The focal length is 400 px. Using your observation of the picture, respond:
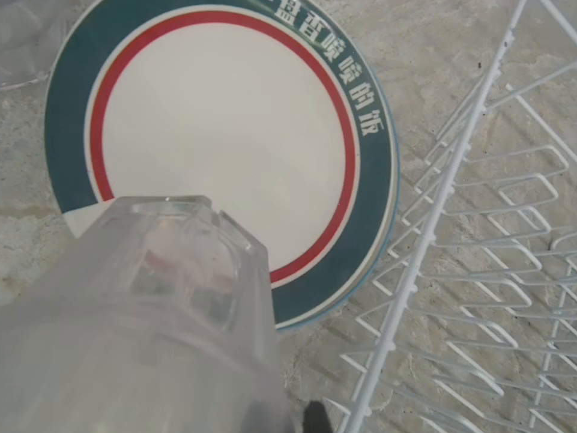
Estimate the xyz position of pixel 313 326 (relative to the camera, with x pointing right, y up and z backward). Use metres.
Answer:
(0.017, -0.070, -0.279)

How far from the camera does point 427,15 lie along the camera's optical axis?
0.37 meters

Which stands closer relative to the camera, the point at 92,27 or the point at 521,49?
the point at 92,27

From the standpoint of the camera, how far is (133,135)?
216 millimetres

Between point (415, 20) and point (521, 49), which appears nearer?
point (415, 20)

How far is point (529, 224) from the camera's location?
384 mm

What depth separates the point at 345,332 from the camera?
0.29 m

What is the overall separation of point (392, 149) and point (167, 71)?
14.7cm

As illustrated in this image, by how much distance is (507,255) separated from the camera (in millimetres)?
366

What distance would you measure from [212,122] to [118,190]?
0.07 m

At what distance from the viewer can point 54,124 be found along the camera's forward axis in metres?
0.19

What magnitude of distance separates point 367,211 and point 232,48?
5.03 inches

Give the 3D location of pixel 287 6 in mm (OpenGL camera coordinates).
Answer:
(-1, 126, -252)

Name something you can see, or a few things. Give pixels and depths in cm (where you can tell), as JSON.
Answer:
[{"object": "plate", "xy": [224, 125], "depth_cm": 24.1}, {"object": "clear glass", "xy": [119, 356]}]

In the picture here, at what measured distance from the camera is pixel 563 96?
0.44 m

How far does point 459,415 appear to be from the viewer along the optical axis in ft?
1.01

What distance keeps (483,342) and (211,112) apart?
26.9 cm

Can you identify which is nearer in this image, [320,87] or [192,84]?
[192,84]
